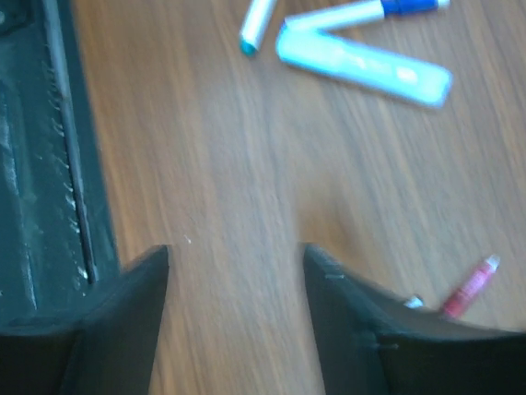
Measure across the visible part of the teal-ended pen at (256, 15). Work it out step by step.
Actual span ≈ 1.7 cm
Opposite edges: (247, 12), (268, 20)
Apparent span = √((268 − 247)² + (20 − 12)²) = 22 px
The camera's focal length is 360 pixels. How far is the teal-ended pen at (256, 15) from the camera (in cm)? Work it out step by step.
Distance from the camera = focal length × actual span / apparent span = 360 × 1.7 / 22 = 27.8 cm
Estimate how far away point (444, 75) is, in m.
0.233
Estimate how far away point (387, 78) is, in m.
0.241
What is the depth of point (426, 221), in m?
0.246
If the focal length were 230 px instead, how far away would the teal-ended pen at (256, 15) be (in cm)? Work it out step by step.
Distance from the camera = focal length × actual span / apparent span = 230 × 1.7 / 22 = 17.8 cm
